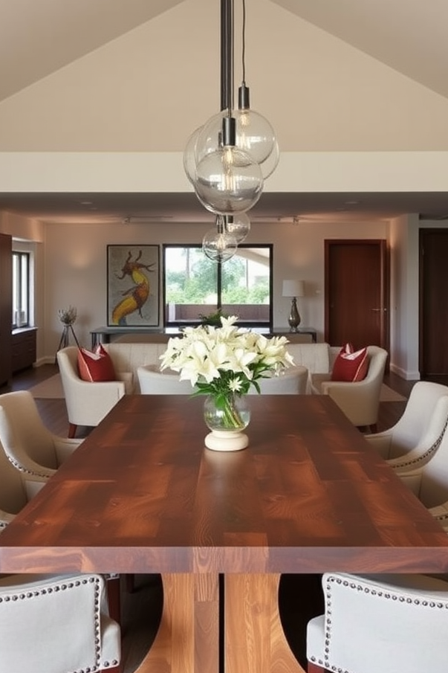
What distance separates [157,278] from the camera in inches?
423

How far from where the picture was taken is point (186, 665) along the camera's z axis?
2.07 meters

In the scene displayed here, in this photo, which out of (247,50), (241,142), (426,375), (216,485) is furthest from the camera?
(426,375)

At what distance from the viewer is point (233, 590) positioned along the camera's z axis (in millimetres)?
2059

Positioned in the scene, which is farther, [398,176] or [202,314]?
[202,314]

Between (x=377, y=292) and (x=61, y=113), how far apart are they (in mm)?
6065

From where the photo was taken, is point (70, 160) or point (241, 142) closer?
point (241, 142)

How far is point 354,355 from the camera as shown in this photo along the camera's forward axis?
5.66m

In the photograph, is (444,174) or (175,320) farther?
(175,320)

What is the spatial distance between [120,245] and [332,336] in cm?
359

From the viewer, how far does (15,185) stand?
20.7 feet

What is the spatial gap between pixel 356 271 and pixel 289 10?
17.2ft

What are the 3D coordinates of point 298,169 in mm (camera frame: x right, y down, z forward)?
(683, -1533, 6255)

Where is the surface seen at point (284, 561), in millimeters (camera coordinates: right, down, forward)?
(137, 511, 1585)

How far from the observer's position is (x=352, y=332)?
420 inches

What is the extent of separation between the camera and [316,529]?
1.69 meters

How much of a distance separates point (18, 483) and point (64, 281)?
8.38 metres

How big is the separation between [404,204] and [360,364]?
2.86m

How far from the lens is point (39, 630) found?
1714mm

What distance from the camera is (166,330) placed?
34.5 ft

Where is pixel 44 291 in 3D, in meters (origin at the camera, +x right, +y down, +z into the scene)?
(-2.81, -0.70, 10.69)

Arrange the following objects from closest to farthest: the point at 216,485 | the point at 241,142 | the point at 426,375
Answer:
1. the point at 216,485
2. the point at 241,142
3. the point at 426,375

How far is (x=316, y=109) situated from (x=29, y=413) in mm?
4294
